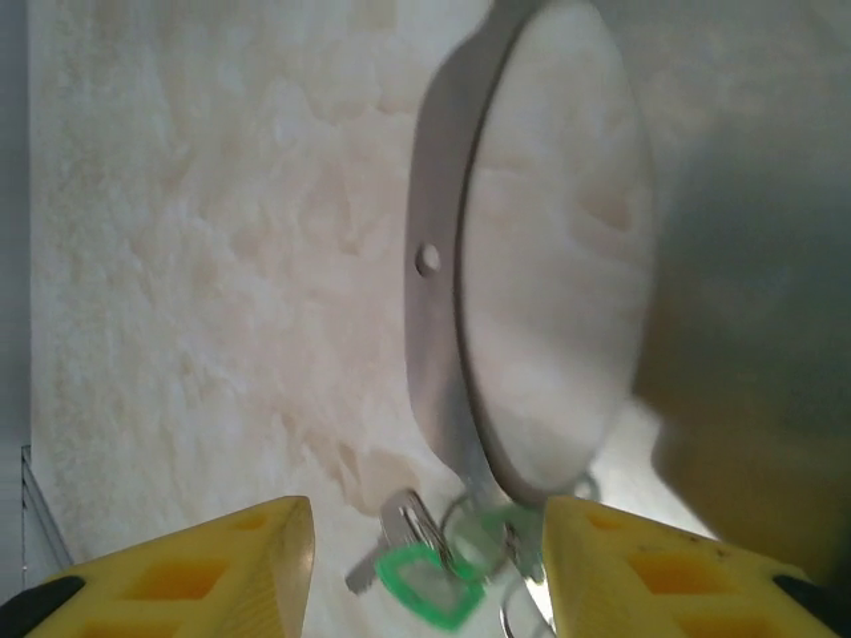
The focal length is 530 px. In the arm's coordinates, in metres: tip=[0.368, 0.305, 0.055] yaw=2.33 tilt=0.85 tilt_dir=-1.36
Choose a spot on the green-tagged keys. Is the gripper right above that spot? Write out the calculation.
Green-tagged keys: at (428, 585)
Going straight down, the gripper lands at: (553, 467)
Error right in the picture ~ -0.040 m
Error up in the picture ~ -0.043 m
Picture right, in the arm's axes = (cos(yaw), sin(yaw)) = (cos(2.33), sin(2.33)) = (-0.688, 0.725)
Picture up, in the arm's axes = (-sin(yaw), cos(yaw)) = (-0.725, -0.688)
Move = error right * picture right + error up * picture up = -0.040 * (-0.688, 0.725) + (-0.043) * (-0.725, -0.688) = (0.059, 0.001) m
Goal = tip + move = (0.368, 0.305) + (0.059, 0.001) = (0.427, 0.306) m
Length of the move = sqrt(0.059**2 + 0.001**2) = 0.059 m
Lined up (within 0.02 m)? 0.059 >= 0.02, so no
